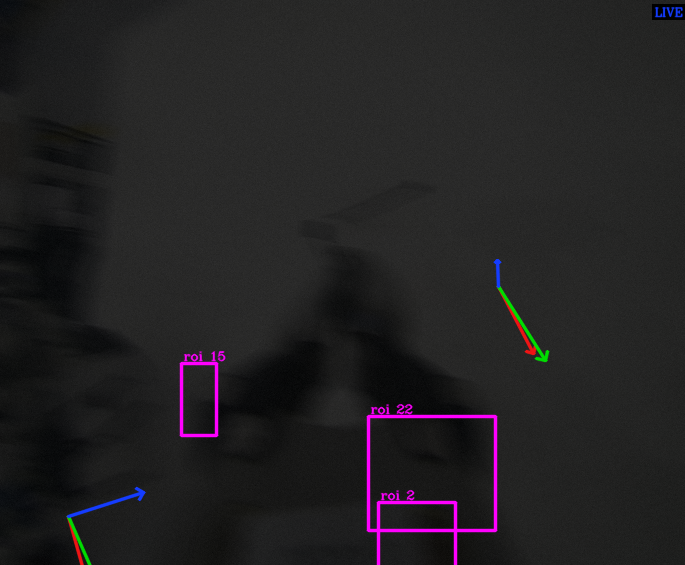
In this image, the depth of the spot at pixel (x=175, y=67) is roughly 367mm.
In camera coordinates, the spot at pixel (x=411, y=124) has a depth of 202mm.
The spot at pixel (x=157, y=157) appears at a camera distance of 396mm.
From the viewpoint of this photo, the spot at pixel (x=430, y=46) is 192mm away.
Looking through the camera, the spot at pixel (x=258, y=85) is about 283mm away.
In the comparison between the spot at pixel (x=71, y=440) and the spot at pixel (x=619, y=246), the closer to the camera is the spot at pixel (x=619, y=246).
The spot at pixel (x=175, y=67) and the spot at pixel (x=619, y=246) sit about 568mm from each other.
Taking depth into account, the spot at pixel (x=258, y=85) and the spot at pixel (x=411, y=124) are 203mm apart.
